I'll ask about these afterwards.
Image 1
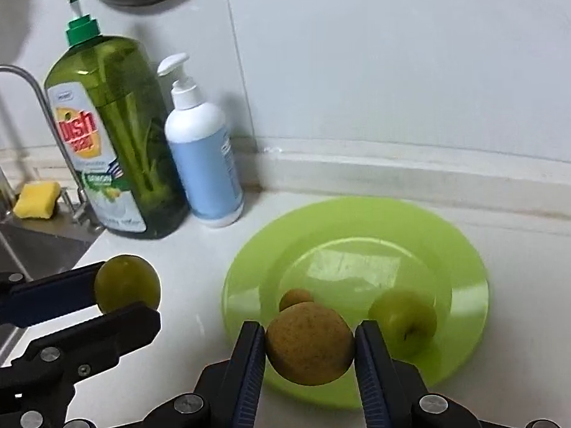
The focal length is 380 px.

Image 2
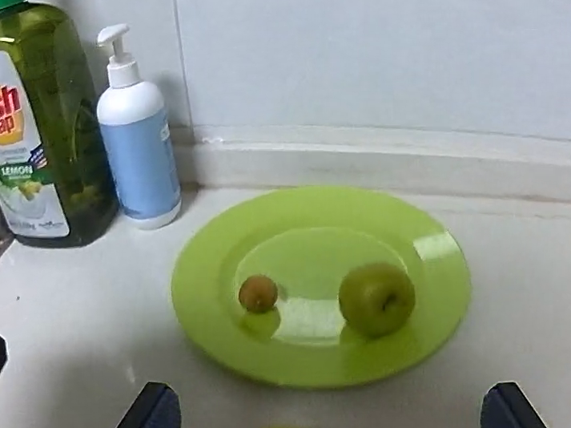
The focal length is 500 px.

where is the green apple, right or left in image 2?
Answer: Right.
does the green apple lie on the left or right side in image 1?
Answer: Right.
